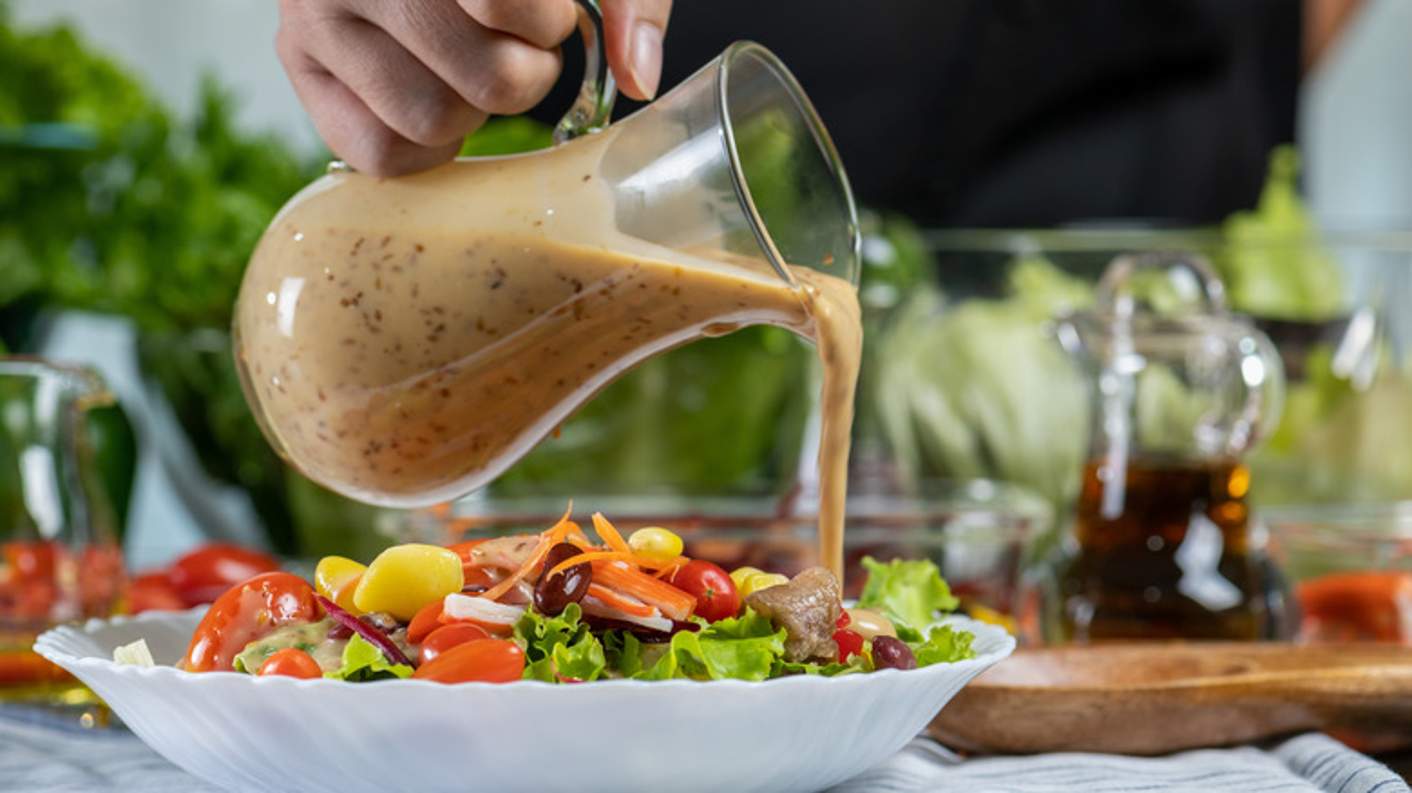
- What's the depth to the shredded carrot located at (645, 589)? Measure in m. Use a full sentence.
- The z-distance from the camera to the shredded carrot located at (645, 589) is 0.559 m.
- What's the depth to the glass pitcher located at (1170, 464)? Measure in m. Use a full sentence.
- The z-distance from the camera to the glass pitcher located at (1170, 464) is 0.763 m.
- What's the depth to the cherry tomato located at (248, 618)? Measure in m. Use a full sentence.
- The z-distance from the camera to the cherry tomato located at (248, 618) is 0.563 m.
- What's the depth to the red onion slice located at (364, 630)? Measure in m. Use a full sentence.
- The z-distance from the camera to the red onion slice located at (364, 630) is 0.549 m.
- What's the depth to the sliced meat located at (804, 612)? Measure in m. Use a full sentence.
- The z-distance from the camera to the sliced meat located at (804, 612) is 0.554 m.
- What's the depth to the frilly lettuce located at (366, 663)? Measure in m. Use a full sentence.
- The z-distance from the camera to the frilly lettuce located at (366, 663) is 0.530 m.
